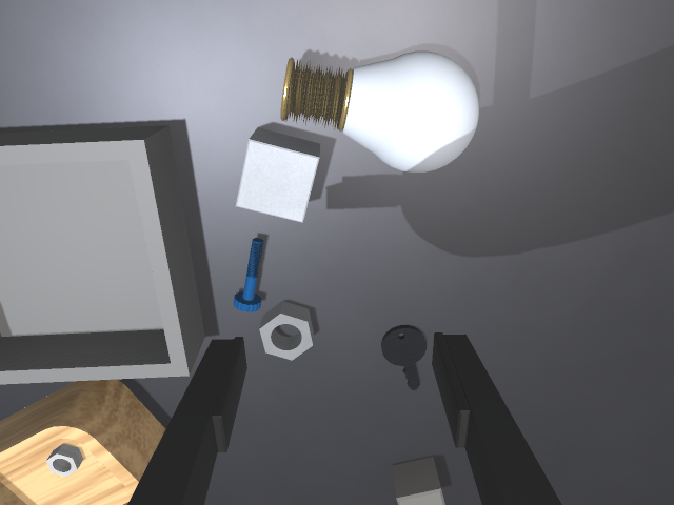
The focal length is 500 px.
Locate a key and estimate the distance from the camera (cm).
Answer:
(404,350), 28.1 cm

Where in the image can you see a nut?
(284, 342)

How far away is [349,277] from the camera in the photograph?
26.6 cm

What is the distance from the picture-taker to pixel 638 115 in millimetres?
235

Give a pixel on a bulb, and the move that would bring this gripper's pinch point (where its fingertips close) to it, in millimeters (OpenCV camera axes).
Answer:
[392,106], offset (20, -82, 48)

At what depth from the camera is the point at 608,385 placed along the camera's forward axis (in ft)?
0.97

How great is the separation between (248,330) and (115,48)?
152 millimetres

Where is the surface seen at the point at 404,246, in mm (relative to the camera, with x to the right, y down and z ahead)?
(35, -3, 259)

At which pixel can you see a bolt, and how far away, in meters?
(249, 294), 0.257 meters

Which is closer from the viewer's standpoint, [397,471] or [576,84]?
[576,84]

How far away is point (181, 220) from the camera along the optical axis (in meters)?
0.24

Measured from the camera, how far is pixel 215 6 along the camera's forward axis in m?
0.21

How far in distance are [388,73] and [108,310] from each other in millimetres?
188

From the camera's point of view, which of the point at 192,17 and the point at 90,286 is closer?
the point at 192,17

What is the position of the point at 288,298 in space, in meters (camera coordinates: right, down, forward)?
(-0.026, 0.025, 0.270)

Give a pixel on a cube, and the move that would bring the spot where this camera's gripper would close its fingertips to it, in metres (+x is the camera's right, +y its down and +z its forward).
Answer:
[278, 175], offset (-0.025, -0.060, 0.072)

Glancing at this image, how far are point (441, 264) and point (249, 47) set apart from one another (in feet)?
0.46

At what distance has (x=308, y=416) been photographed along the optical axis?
302 mm

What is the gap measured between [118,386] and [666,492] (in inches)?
14.00

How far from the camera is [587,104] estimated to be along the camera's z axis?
233mm

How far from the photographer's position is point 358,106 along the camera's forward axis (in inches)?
7.62

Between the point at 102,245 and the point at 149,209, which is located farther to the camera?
the point at 102,245

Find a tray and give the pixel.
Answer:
(86, 422)
